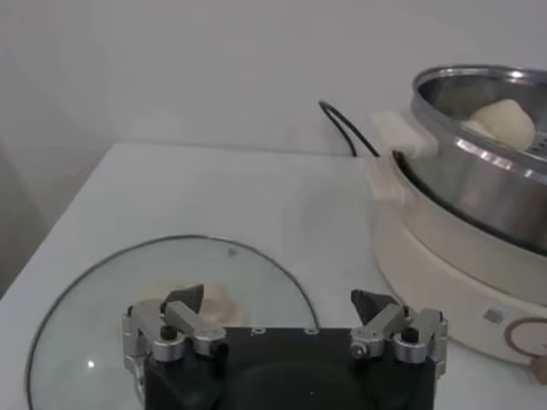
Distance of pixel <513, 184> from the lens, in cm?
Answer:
I'd say 29.5 cm.
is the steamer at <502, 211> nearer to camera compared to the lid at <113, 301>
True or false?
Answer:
True
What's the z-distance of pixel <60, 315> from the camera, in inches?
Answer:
Somewhere near 14.6 in.
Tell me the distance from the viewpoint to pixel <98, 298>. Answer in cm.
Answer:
Close to 39.3 cm.
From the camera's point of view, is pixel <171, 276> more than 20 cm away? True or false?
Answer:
True
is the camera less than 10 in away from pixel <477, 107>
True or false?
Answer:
False
